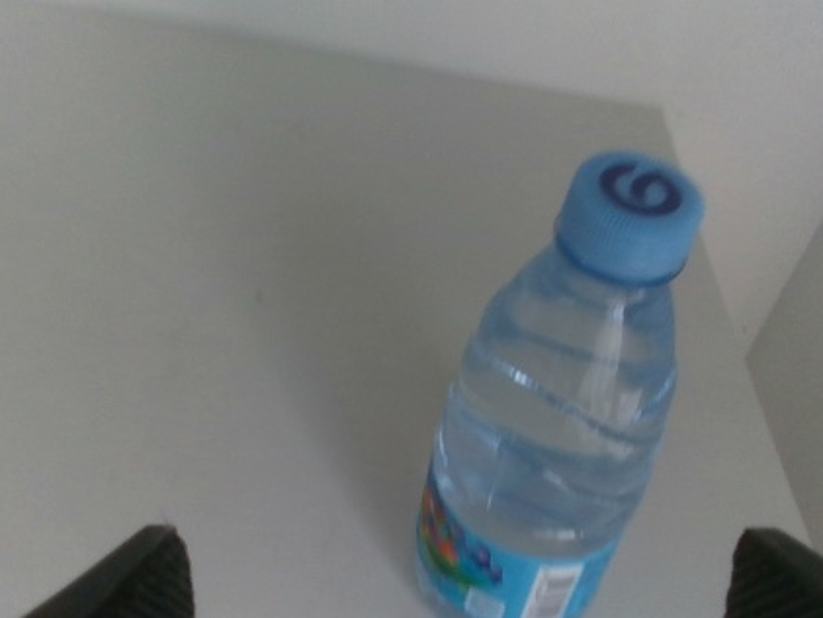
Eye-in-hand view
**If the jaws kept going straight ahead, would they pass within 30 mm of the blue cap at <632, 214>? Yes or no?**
No

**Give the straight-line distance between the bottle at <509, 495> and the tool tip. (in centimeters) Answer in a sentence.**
The distance from the fingertips to the bottle at <509, 495> is 13.2 cm.

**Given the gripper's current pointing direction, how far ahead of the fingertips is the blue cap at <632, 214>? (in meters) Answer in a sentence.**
The along-axis distance from the fingertips to the blue cap at <632, 214> works out to 0.101 m.

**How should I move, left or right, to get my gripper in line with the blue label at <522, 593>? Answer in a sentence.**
Horizontally, the blue label at <522, 593> is offset from the gripper to the right.

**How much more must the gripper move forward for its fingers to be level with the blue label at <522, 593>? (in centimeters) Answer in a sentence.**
Counting only the direction the gripper points, the blue label at <522, 593> is ahead of the jaw tips by 12.2 cm.

